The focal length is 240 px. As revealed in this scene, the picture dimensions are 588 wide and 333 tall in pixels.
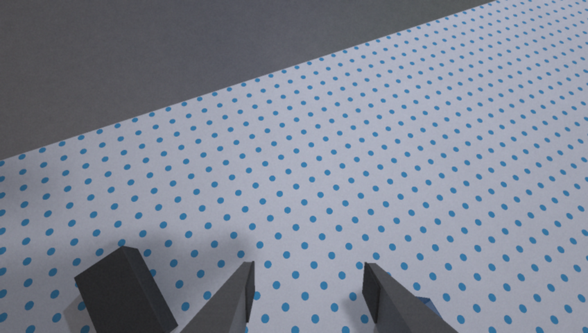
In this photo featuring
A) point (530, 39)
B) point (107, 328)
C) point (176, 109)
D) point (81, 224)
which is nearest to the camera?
point (107, 328)

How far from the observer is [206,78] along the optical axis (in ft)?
4.21

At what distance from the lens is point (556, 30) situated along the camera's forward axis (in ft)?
1.05

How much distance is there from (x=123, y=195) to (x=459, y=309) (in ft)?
0.90

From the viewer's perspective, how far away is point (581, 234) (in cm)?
20.6

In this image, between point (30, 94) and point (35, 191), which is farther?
point (30, 94)

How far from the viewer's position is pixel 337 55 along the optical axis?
281mm

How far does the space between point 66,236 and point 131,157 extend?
0.07 metres

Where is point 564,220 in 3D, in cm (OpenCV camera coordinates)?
(23.3, 4.6, 21.0)

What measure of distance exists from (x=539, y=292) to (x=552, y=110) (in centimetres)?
19.6

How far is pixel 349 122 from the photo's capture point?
243 mm

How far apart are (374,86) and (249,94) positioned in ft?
0.44

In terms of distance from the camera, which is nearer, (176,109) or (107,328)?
(107,328)

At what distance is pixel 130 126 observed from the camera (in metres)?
0.23

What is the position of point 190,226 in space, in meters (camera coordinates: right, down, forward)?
(-0.082, 0.048, 0.193)

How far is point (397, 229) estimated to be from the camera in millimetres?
200

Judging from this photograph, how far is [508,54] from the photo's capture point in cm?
29.5

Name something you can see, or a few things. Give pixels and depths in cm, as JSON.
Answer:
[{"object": "box", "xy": [124, 295], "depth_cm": 15.3}]
